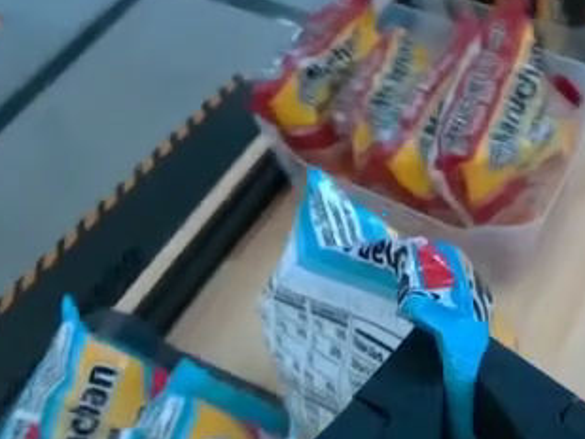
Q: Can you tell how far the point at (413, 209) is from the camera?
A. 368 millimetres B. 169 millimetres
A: A. 368 millimetres
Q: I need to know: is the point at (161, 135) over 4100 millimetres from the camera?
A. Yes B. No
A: B. No
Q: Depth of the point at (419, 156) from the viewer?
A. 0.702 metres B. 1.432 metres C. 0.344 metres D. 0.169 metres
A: C. 0.344 metres
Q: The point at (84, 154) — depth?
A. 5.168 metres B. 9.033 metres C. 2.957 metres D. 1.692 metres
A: D. 1.692 metres
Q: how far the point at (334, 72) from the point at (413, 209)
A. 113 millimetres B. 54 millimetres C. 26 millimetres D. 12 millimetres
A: A. 113 millimetres
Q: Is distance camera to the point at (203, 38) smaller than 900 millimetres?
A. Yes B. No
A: B. No
